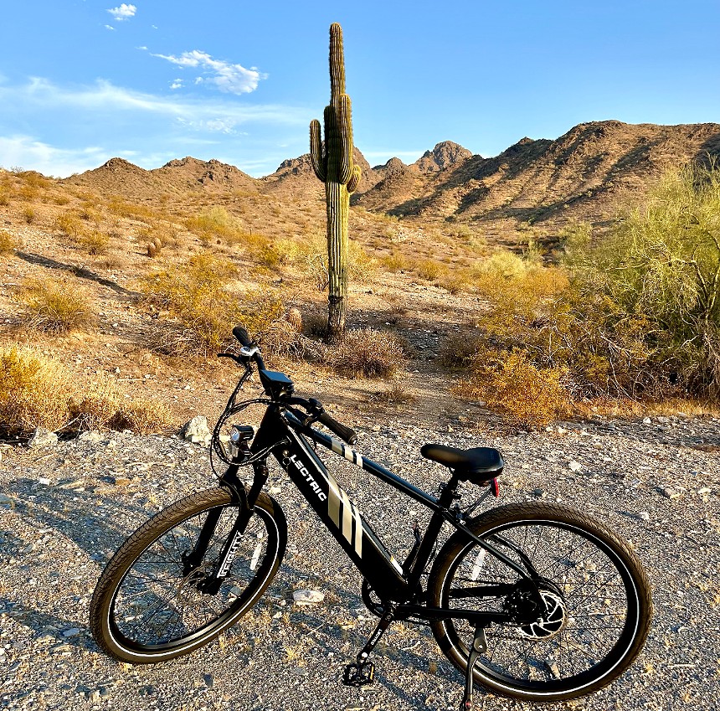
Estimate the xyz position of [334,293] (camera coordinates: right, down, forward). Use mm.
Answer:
(-491, -1190, 9617)

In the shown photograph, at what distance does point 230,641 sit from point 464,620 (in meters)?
1.19

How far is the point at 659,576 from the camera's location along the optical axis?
3213 mm

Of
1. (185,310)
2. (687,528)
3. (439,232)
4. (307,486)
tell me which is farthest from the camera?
(439,232)

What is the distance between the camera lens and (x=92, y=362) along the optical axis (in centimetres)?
773

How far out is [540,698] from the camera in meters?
2.28

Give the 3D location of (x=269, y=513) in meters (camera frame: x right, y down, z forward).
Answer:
(-0.43, 0.75, 2.37)

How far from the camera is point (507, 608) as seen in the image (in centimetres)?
218

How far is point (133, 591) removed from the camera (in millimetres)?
2805

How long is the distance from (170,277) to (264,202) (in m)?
27.3

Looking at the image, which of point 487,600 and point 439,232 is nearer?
point 487,600

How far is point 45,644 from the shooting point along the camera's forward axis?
247 cm

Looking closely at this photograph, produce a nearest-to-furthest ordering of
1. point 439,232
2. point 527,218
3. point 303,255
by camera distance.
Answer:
point 303,255 < point 439,232 < point 527,218

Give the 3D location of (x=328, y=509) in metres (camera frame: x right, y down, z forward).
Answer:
(-0.14, 0.67, 2.19)

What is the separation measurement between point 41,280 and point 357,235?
20641mm

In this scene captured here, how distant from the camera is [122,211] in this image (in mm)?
22516

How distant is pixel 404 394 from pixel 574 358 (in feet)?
8.51

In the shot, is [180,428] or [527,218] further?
[527,218]

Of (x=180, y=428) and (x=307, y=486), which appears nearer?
(x=307, y=486)

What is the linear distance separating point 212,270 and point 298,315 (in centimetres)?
270

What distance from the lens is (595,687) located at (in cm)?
228

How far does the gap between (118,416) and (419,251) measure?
23319mm

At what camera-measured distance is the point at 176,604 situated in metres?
2.50
